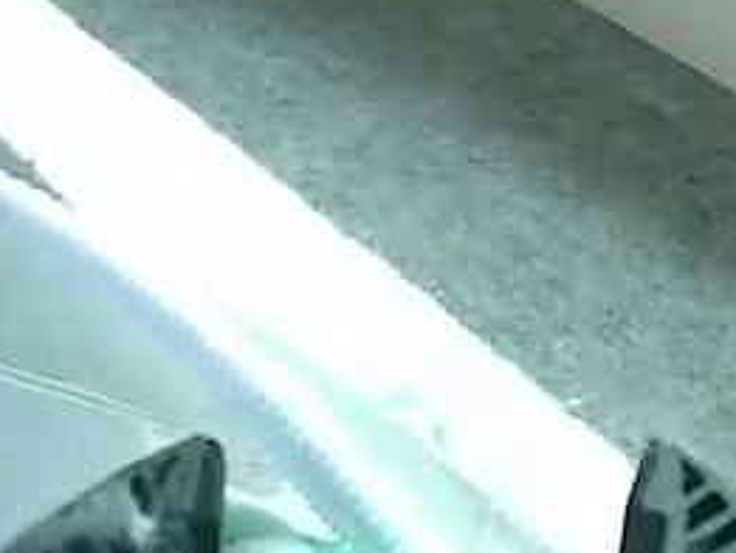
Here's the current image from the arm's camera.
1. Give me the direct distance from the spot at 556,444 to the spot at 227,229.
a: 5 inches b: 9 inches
a: 5 inches
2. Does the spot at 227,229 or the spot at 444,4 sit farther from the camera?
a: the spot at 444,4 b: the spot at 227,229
a: the spot at 444,4
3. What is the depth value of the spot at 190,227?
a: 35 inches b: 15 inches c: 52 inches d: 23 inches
b: 15 inches
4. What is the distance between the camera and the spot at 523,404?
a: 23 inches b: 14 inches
b: 14 inches
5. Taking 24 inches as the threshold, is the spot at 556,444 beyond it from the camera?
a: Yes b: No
b: No
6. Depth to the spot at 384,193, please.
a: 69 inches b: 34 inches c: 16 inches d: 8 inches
c: 16 inches
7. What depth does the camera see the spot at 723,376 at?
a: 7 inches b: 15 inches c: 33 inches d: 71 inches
b: 15 inches
